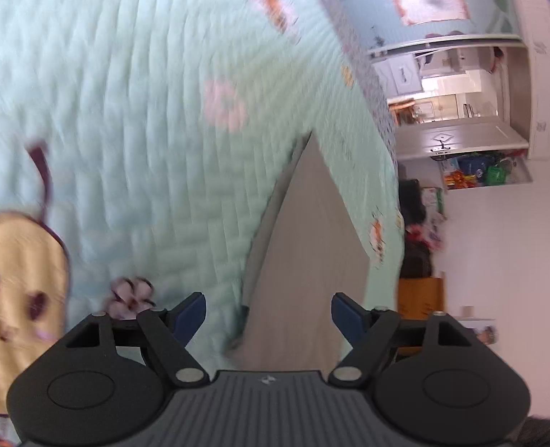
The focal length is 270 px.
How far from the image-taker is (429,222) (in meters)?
1.888

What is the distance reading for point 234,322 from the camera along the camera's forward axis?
0.203 meters

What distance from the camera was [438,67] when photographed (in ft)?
6.482

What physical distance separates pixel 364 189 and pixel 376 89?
0.831m

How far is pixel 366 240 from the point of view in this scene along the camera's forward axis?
587 mm

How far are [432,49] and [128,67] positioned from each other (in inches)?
94.86

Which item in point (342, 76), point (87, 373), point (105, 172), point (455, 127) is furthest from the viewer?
point (455, 127)

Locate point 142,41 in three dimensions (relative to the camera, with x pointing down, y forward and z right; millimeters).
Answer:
(-136, 145, -96)

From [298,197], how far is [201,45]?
0.182m

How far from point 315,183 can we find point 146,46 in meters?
0.239

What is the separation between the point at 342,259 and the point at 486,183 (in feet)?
8.513

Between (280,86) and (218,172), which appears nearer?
(218,172)

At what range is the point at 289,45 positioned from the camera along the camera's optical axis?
0.364m

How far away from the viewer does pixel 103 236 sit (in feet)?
0.406

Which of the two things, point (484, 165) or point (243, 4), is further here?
point (484, 165)

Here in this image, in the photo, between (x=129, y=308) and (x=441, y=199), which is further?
(x=441, y=199)

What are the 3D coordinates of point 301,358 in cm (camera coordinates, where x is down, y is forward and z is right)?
(14.0, 25.3, 2.9)

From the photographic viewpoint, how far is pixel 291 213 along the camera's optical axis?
262 millimetres

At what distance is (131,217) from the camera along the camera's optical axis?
141mm

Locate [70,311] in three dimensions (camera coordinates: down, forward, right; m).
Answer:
(0.044, 0.100, -0.103)

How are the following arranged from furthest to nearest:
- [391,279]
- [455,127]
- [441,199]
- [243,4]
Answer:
[455,127]
[441,199]
[391,279]
[243,4]

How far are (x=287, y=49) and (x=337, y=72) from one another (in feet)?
0.939

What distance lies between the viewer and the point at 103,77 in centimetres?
12.3
